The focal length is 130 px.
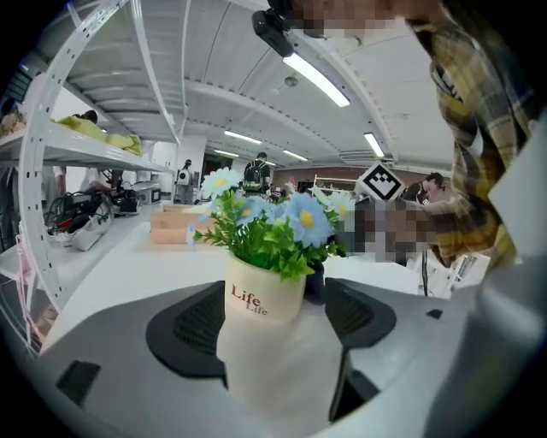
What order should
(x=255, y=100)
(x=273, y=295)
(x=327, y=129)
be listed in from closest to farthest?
(x=273, y=295) → (x=255, y=100) → (x=327, y=129)

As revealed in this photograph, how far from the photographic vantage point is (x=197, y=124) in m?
3.282

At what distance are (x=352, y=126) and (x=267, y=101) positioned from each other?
2.069 m

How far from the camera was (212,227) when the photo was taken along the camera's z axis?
0.314 metres

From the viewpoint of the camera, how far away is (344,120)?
2.351m

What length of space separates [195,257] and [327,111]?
132.89 inches

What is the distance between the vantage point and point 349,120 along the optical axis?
89.45 inches

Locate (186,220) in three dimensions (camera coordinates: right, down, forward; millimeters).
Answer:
(-216, 4, 278)

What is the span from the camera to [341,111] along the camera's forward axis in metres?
2.083

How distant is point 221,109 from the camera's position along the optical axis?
104.49 inches

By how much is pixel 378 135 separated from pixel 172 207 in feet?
13.457

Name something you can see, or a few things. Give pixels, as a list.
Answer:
- smooth cream flower pot (263, 298)

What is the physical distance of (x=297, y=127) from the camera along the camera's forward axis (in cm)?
302.0

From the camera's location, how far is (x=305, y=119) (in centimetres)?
274.2

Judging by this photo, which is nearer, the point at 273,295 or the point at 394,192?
the point at 273,295

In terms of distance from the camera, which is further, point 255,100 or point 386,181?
point 255,100

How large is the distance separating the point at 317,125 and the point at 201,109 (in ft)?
10.312

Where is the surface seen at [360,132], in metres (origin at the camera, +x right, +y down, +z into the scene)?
(2.155, -2.215, 2.593)
